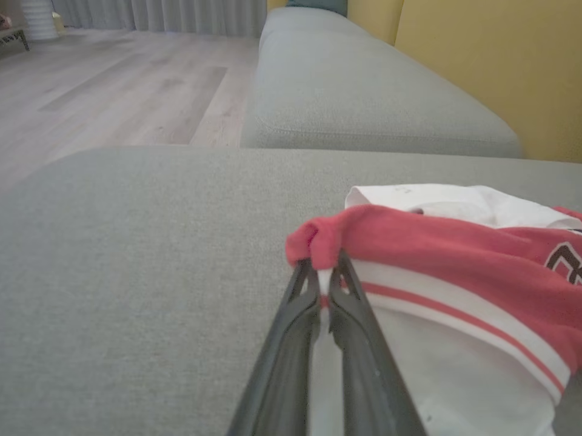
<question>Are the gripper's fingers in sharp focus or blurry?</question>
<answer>Somewhat blurry</answer>
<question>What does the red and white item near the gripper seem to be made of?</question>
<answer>Fabric</answer>
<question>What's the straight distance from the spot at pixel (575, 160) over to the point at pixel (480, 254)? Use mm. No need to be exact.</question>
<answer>Roughly 609 millimeters</answer>
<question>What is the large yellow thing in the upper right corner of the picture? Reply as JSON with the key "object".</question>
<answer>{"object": "sofa backrest"}</answer>
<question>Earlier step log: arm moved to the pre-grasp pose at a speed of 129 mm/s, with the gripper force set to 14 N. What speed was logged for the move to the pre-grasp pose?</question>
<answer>129 mm/s</answer>
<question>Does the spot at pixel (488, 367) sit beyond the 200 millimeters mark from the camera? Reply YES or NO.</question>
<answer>NO</answer>
